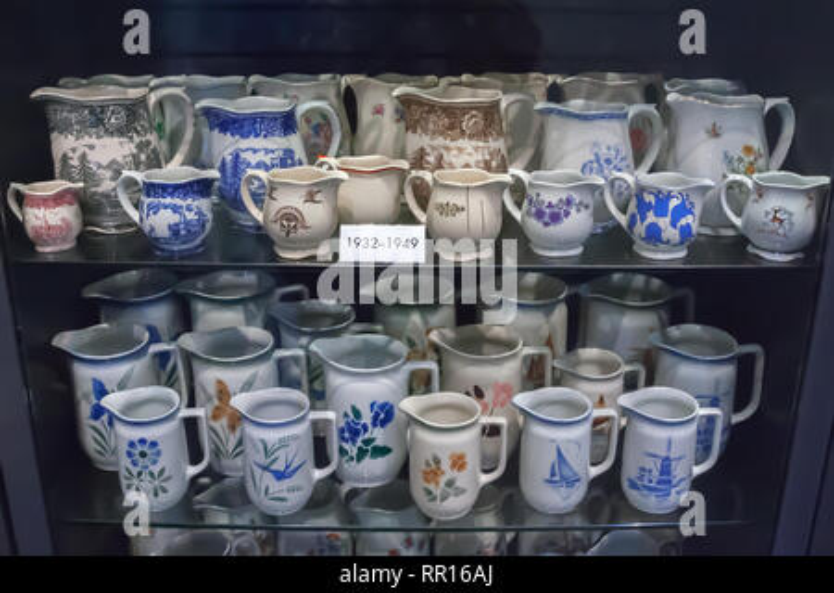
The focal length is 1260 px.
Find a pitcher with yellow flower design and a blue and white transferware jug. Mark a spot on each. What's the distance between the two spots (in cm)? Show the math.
Pitcher with yellow flower design: at (230, 378), depth ≈ 126.7 cm
Blue and white transferware jug: at (367, 403), depth ≈ 124.3 cm
Difference in the image plane ≈ 14.1 cm
Depth difference = 126.7 − 124.3 = 2.4 cm
Distance = √(difference in the image plane² + depth difference²) = √(14.1² + 2.4²) = 14.3 cm
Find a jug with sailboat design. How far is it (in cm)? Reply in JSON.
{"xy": [560, 447], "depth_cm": 121.6}
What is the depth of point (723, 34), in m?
1.295
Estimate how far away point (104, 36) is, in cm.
130.1
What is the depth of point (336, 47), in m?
1.324
